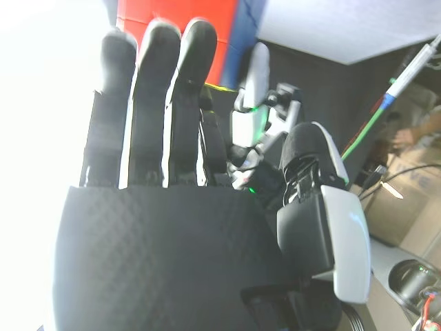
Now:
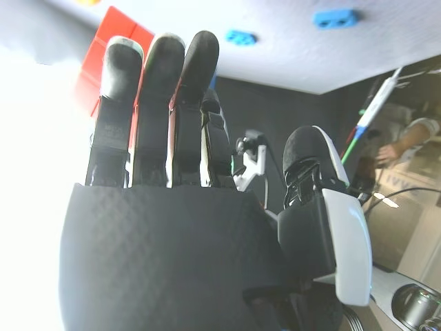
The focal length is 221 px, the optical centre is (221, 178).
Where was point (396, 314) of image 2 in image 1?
[392, 287]
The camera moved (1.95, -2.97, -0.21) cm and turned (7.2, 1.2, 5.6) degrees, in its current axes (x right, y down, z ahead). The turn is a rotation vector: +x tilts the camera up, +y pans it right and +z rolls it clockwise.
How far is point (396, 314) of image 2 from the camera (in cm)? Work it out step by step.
Same point in image 1: (392, 287)
Lens distortion: too large to triangulate
Depth ≈ 41.6 cm
